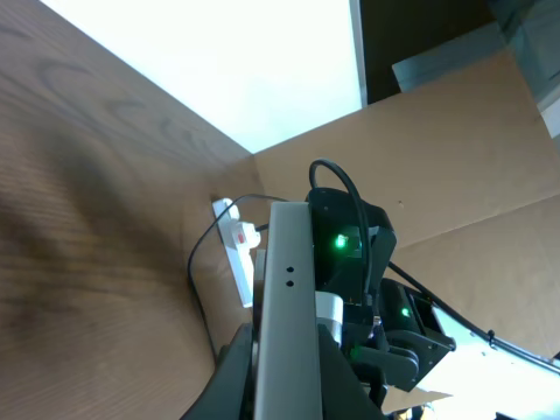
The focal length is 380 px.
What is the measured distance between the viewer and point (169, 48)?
1.999ft

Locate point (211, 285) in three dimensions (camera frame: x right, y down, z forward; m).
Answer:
(-0.110, 0.122, 0.619)

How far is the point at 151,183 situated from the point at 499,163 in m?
0.896

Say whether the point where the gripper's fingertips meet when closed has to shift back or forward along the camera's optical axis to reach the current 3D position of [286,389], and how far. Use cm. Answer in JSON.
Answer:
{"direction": "back", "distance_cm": 2.6}

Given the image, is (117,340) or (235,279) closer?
(117,340)

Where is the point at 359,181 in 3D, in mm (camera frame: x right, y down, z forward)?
(232, -83, 1092)

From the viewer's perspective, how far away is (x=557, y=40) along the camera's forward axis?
8.981ft

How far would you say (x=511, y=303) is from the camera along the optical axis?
952mm

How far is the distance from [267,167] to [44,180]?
0.844 metres

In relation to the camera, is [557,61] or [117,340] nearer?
[117,340]

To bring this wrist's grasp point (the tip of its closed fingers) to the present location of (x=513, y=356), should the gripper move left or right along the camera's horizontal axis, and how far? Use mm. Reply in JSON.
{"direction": "right", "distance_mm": 221}

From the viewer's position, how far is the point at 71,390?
0.309 metres

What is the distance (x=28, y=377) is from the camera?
11.00 inches

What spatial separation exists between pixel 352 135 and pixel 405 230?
1.029 ft

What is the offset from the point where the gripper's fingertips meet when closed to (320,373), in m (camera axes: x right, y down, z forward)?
(0.005, -0.003, -0.025)

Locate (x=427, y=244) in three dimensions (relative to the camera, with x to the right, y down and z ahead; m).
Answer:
(0.405, 0.094, 1.023)

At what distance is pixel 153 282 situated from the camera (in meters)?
0.468

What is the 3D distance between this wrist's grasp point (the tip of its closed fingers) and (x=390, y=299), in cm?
26.8

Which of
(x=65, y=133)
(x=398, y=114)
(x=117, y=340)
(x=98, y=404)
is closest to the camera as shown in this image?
(x=98, y=404)

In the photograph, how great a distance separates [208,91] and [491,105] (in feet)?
2.507

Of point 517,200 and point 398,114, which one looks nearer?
point 517,200

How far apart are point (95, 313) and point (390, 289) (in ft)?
0.913

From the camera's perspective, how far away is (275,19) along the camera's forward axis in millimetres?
624

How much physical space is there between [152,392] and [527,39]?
3607 mm

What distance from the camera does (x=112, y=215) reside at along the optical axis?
1.433ft

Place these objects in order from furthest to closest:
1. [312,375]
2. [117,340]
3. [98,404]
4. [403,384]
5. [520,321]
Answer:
[520,321]
[117,340]
[98,404]
[403,384]
[312,375]

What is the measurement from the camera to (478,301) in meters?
0.973
